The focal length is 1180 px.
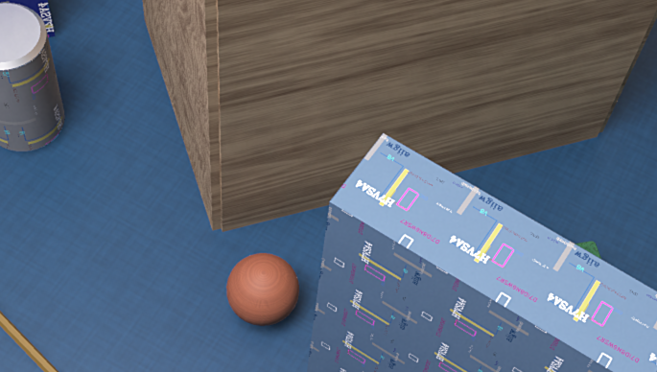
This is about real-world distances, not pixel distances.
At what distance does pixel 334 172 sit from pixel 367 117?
0.238 feet

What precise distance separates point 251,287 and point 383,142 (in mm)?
255

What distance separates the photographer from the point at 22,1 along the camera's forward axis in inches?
40.23

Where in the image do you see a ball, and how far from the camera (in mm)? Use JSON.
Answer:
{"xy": [263, 289], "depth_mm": 895}

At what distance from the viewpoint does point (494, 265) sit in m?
0.643

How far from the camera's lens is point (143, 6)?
42.16 inches

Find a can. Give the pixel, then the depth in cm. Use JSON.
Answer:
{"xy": [12, 76], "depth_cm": 91.5}

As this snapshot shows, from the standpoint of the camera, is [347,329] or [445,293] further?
[347,329]

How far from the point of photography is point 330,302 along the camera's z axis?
2.475 feet

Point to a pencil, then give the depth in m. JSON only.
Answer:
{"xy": [17, 337], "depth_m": 0.911}

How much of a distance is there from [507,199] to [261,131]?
25.5cm

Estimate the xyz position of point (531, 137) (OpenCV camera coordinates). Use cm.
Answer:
(17.5, -4.2, 101.6)

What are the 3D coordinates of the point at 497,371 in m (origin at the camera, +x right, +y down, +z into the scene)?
(0.099, 0.109, 0.691)

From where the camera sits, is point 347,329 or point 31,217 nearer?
point 347,329

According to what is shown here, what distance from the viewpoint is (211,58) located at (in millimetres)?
783

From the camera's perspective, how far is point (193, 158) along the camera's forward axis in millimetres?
987

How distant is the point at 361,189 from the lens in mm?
662

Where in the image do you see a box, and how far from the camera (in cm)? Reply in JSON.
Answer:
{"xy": [471, 312], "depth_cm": 65.6}

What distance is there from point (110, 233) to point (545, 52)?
0.379 m

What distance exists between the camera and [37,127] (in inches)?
38.64
